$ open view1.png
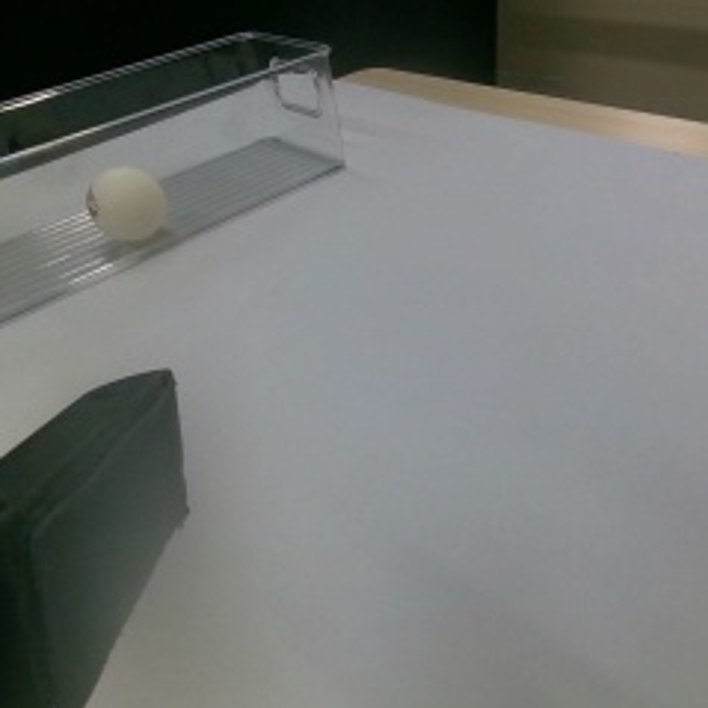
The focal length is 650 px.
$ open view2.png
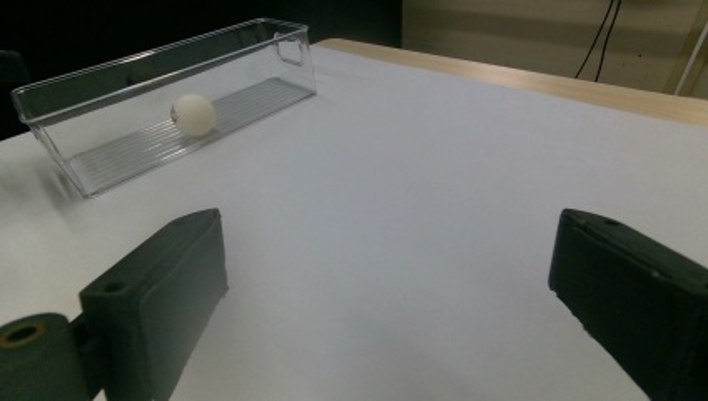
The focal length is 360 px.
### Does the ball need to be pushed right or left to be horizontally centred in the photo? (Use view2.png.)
right

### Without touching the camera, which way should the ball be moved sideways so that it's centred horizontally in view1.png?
right

